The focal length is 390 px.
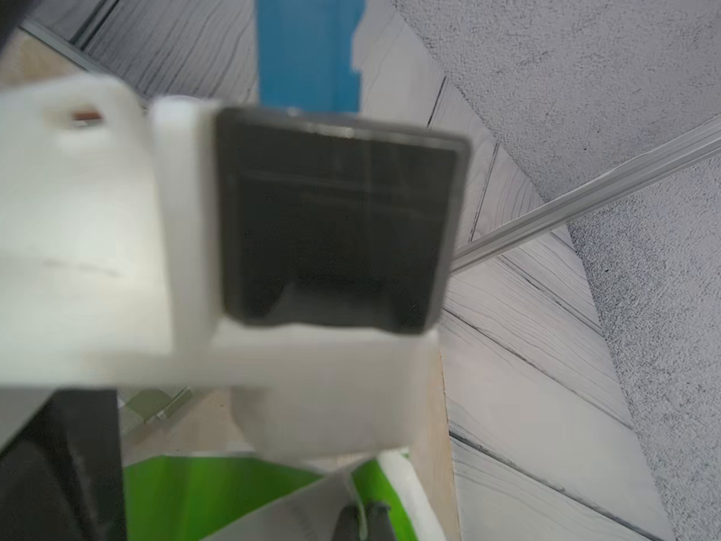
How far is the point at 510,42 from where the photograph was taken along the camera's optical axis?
1.377 ft

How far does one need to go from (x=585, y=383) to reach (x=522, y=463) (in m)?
0.13

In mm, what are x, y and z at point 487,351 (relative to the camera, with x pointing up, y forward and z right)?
(-121, 601, 202)

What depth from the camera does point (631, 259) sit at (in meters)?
0.53

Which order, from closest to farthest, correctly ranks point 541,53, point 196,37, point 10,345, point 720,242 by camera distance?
point 10,345 < point 196,37 < point 541,53 < point 720,242

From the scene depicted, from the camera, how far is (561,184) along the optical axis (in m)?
0.58

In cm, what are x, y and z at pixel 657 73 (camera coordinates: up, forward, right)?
(20.7, 44.5, 33.7)

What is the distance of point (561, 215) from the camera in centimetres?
58.9

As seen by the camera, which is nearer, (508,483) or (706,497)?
(706,497)

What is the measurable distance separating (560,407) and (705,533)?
0.582ft

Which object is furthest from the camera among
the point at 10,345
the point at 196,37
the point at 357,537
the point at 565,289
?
the point at 565,289

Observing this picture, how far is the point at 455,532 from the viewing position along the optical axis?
49.6 cm

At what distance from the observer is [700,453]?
411mm

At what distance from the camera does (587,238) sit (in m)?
0.58

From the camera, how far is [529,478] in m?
0.50

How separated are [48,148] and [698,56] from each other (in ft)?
1.96

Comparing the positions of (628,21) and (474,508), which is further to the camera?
(474,508)

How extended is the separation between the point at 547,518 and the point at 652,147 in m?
0.47

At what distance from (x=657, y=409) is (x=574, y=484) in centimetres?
13.1

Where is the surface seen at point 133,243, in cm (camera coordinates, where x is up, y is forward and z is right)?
(0.3, 5.4, -3.1)

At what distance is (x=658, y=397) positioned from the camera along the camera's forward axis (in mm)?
454

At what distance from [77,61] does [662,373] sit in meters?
0.70

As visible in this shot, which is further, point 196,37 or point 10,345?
point 196,37
